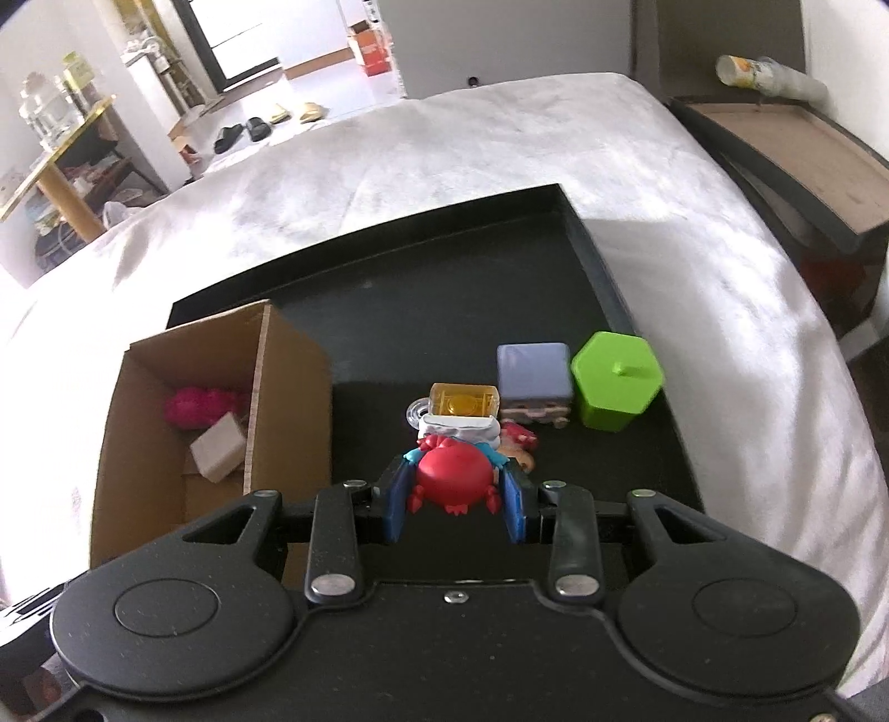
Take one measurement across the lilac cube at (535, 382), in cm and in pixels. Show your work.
Actual size ~ 5.2 cm
Edges: (534, 343), (537, 422)
Size in the image = sqrt((537 - 534)**2 + (422 - 343)**2) = 79 px
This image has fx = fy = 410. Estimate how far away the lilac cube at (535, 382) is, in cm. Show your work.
Depth = focal length * actual size / size in the image = 410 * 5.2 / 79 = 27.0 cm
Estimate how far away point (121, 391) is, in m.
0.244
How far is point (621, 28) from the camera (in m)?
1.139
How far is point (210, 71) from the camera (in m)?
2.250
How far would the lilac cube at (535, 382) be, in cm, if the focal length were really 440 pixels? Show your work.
Depth = focal length * actual size / size in the image = 440 * 5.2 / 79 = 29.0 cm
